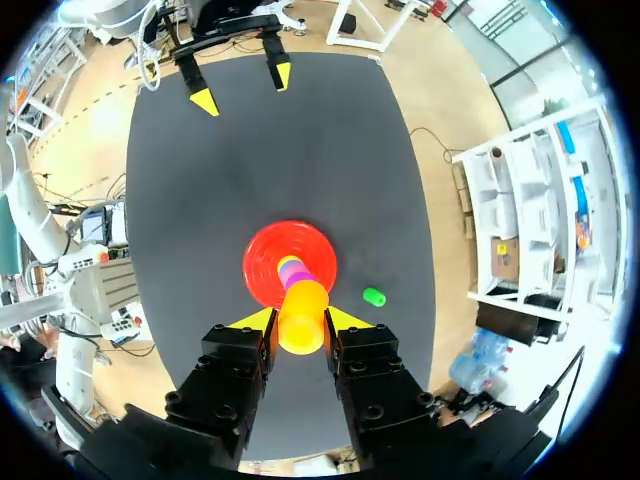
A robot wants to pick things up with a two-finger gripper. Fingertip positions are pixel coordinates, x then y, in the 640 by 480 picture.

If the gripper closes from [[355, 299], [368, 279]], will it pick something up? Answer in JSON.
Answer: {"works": false, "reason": "misses"}

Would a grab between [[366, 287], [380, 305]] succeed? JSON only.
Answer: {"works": true}

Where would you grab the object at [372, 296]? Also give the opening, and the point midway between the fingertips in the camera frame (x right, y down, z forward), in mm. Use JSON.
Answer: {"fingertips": [[366, 306], [379, 286]], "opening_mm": 46, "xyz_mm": [129, 124, 393]}

